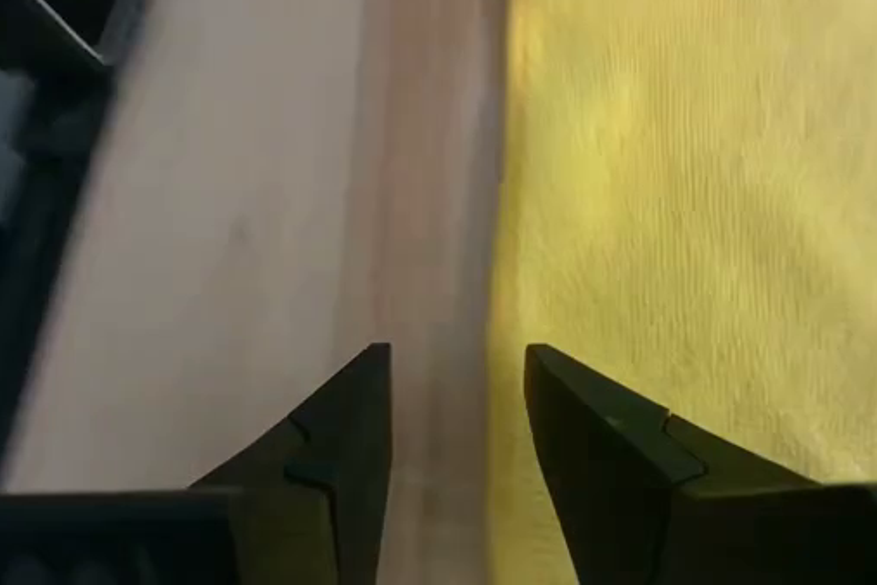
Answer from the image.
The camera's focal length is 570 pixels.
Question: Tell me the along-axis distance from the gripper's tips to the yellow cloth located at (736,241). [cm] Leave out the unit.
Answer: 3

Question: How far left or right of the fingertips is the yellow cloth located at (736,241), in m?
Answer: 0.06 to the right

